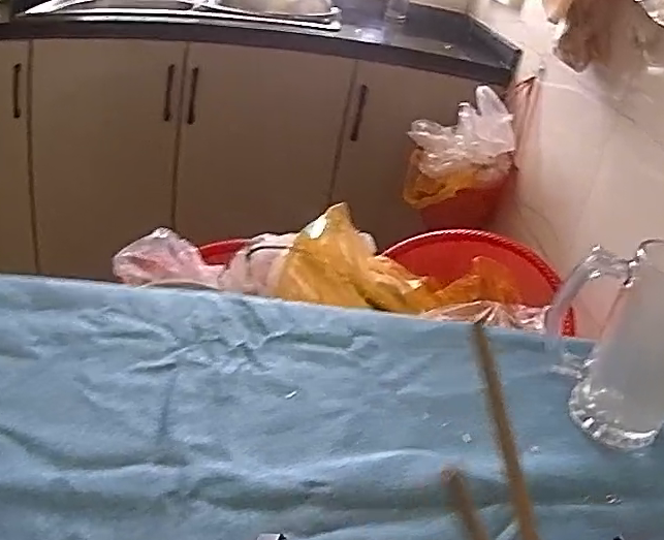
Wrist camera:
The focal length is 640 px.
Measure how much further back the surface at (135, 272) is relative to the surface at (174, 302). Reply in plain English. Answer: The distance from the camera to the surface at (135, 272) minus the distance to the surface at (174, 302) comes out to 13.2 inches.
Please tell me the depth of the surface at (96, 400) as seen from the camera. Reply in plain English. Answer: The camera's distance to the surface at (96, 400) comes out to 16.2 inches.
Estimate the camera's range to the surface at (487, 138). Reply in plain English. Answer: The distance between the lens and the surface at (487, 138) is 45.8 inches.
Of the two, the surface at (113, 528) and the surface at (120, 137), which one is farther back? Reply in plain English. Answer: Of the surface at (113, 528) and the surface at (120, 137), the more distant from the viewpoint is the surface at (120, 137).
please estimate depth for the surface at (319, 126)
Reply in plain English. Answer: In camera coordinates, the surface at (319, 126) has a depth of 55.2 inches.
